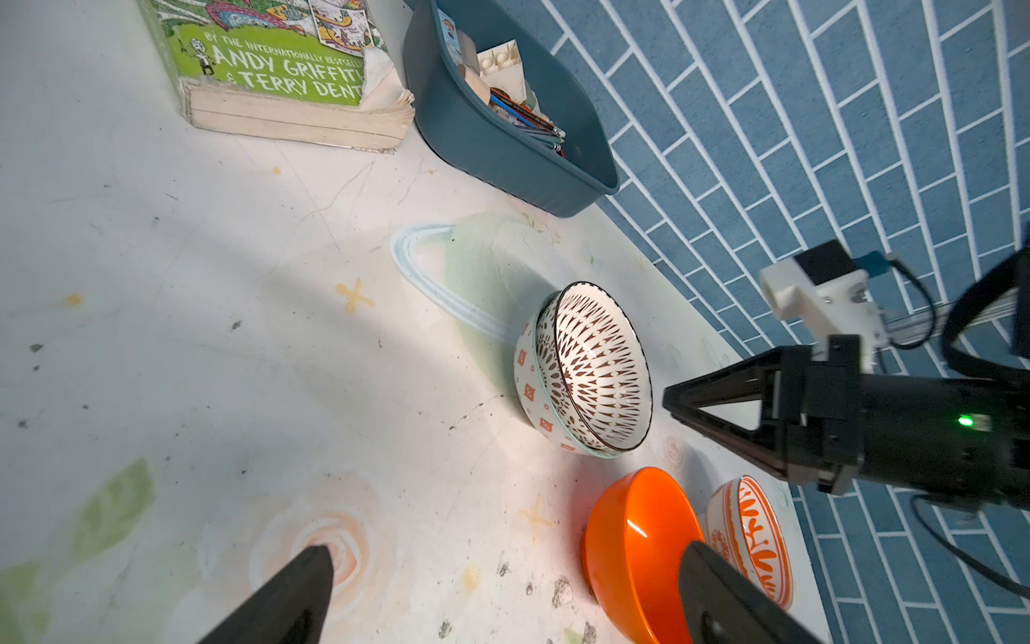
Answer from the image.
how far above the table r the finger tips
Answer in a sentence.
I'd estimate 4.6in.

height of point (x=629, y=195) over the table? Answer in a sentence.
It's 1.1in up.

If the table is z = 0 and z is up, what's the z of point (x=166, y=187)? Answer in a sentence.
Its height is 0.0in.

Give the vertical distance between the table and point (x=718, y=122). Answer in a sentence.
Its height is 6.3in.

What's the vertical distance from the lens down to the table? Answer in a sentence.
It's 7.8in up.

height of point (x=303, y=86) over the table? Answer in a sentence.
It's 1.2in up.

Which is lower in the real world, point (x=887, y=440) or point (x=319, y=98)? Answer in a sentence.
It's point (x=319, y=98).

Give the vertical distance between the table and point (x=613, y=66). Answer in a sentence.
Its height is 4.1in.

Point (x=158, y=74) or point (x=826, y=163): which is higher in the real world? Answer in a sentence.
Point (x=826, y=163) is higher.

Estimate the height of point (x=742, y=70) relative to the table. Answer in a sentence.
Its height is 7.9in.

